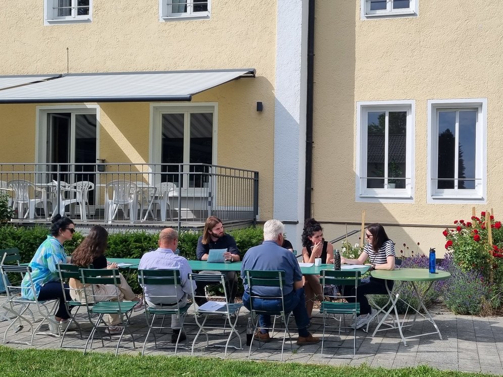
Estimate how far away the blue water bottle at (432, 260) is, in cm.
762.5
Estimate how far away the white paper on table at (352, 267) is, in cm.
782.8
